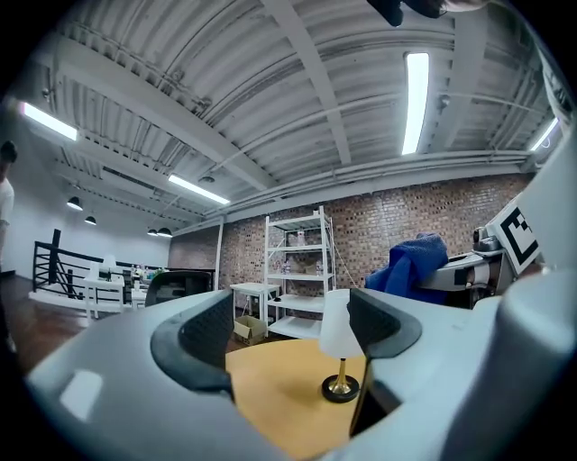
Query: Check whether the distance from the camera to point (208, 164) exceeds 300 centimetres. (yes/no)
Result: no
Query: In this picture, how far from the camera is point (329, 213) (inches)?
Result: 97.3 inches
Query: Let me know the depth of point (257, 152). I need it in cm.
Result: 208.5 centimetres
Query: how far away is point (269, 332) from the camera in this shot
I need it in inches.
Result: 74.8 inches
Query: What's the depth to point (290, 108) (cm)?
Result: 135.0 centimetres
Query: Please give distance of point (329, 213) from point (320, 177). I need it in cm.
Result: 69.8 centimetres
